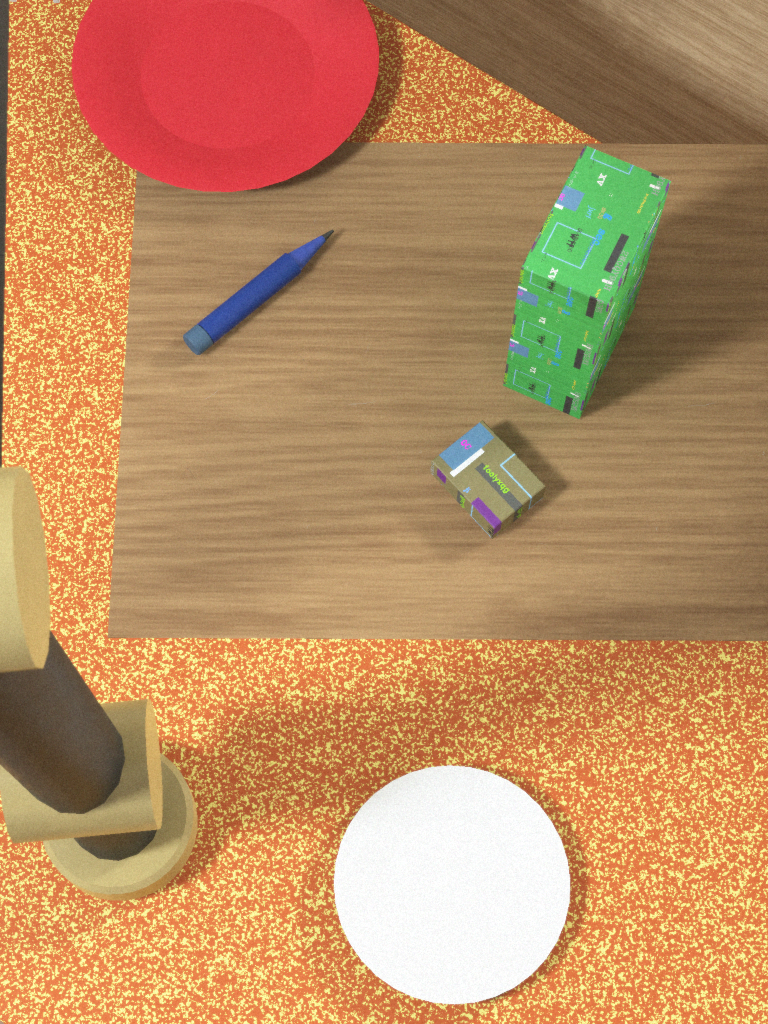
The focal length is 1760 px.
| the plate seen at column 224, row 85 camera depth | 134.2 centimetres |
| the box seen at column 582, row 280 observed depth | 109.0 centimetres |
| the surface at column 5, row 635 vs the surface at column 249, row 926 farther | the surface at column 249, row 926 |
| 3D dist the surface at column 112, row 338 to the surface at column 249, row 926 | 43.0 centimetres |
